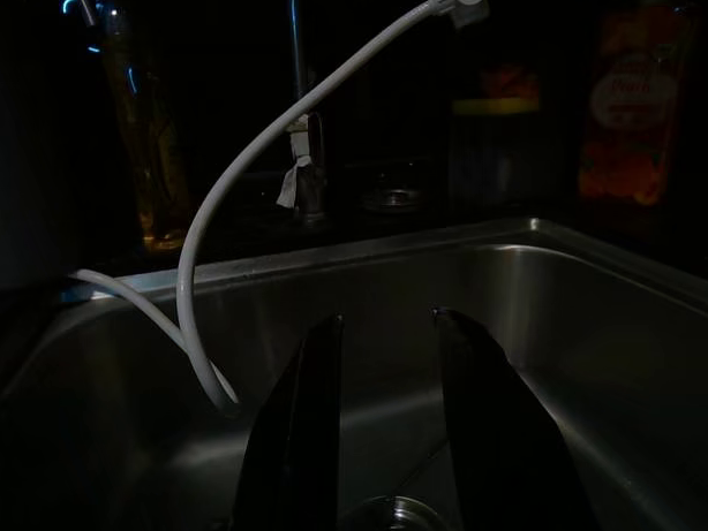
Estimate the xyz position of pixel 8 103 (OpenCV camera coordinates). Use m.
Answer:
(-0.260, -0.122, 0.346)

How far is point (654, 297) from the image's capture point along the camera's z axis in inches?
15.42

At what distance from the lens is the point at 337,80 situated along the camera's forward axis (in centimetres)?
37.9

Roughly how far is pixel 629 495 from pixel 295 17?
1.770 ft

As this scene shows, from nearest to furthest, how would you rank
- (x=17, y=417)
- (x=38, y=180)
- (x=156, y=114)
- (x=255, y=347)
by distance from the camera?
(x=17, y=417) → (x=38, y=180) → (x=156, y=114) → (x=255, y=347)

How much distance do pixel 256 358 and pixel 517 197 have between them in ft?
1.18

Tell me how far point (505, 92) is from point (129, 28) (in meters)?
0.38

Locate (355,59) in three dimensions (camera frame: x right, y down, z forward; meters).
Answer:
(0.001, -0.169, 0.377)

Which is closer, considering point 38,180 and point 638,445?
point 38,180

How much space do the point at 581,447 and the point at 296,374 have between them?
0.48 metres

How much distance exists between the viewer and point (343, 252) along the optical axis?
49.6 cm

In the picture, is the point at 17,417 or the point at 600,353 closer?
the point at 17,417

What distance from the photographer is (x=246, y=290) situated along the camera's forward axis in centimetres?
46.3

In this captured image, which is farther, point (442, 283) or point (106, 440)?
point (442, 283)

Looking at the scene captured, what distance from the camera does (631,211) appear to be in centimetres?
50.5

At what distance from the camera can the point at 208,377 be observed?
1.008 feet

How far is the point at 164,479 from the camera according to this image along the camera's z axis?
0.44m

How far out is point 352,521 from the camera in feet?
1.41

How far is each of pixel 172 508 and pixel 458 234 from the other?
398mm

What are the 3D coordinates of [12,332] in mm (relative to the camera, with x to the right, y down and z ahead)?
(-257, 50, 347)

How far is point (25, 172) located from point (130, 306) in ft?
0.46

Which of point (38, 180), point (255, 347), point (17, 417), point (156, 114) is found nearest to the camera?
point (17, 417)

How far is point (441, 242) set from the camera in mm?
520
